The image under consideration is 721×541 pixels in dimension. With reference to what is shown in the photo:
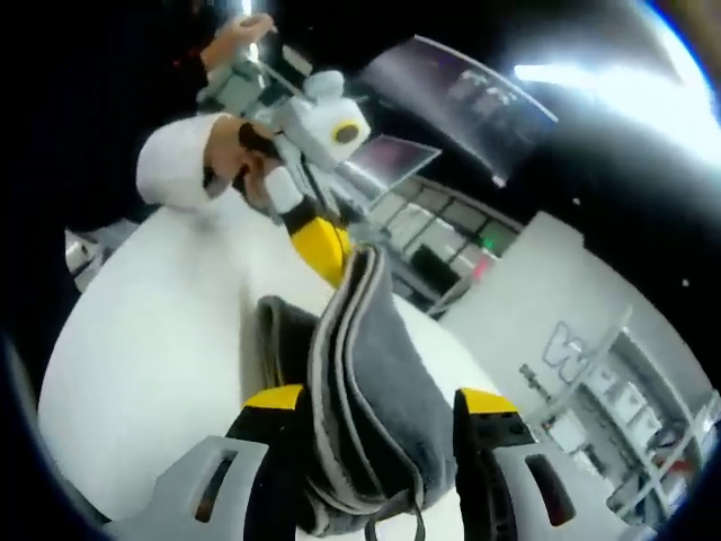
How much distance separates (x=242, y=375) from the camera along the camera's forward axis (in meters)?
0.127

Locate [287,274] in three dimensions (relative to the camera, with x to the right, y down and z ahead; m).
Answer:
(-0.112, -0.008, 0.293)

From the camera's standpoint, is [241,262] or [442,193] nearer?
[241,262]

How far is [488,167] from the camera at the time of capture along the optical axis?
1.686ft

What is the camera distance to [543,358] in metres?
2.007

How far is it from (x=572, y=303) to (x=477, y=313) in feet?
3.911

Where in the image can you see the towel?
[366, 383]

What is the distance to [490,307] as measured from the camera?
251.5 cm

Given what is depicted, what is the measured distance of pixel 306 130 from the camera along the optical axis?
16.5 cm

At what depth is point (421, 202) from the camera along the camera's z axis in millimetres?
4766

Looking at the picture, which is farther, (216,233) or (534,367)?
(534,367)

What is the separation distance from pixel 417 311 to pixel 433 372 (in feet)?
1.338

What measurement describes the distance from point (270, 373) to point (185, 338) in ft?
0.202

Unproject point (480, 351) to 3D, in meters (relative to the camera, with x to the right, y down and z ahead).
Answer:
(1.198, 0.804, 2.462)

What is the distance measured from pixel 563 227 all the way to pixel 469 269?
65.17 inches

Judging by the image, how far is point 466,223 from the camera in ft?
12.832

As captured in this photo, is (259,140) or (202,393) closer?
(202,393)

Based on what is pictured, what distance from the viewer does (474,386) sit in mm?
580
